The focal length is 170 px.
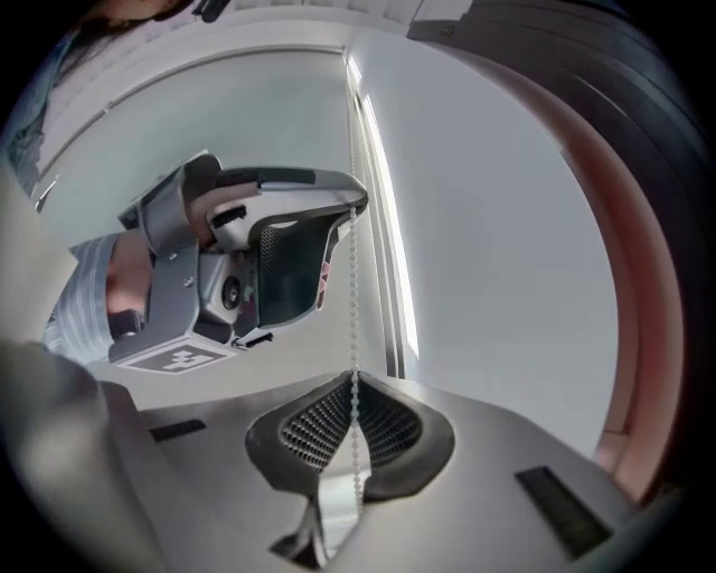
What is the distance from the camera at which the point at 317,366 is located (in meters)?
0.261

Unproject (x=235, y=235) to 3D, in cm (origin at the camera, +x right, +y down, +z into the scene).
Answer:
(-8.8, -3.7, 10.4)

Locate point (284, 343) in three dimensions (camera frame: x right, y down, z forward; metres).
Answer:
(-0.118, 0.091, 0.252)

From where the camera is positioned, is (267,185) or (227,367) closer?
(267,185)

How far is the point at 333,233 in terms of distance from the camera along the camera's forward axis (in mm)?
133

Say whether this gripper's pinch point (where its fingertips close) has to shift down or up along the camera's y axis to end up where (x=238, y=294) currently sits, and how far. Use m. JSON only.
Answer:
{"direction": "up", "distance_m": 0.047}

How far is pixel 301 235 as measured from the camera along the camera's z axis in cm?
12.9

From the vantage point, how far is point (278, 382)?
0.242m

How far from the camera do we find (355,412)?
0.075 meters

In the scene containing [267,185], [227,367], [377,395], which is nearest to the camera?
[377,395]

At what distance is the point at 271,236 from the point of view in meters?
0.124

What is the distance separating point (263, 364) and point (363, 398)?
238 mm

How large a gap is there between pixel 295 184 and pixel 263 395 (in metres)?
0.121

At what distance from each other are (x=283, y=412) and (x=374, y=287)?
0.823ft

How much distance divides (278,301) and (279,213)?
0.064 meters

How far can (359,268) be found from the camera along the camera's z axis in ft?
0.971

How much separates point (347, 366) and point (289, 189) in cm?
26.8

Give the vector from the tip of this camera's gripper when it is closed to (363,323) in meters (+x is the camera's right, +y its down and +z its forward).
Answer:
(0.015, 0.009, 0.171)

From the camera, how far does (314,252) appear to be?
0.126m

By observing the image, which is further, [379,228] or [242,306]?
[379,228]

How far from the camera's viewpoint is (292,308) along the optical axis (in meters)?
0.120

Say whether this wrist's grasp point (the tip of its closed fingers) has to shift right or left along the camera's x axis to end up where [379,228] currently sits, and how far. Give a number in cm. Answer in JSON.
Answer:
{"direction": "right", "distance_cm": 4.5}

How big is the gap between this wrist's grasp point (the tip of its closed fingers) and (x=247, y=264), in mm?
104

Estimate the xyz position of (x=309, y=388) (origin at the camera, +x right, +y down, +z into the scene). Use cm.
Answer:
(-2.0, 4.2, 6.3)

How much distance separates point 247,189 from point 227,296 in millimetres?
73

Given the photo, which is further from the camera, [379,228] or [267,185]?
[379,228]

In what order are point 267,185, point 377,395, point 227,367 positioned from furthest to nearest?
point 227,367, point 267,185, point 377,395
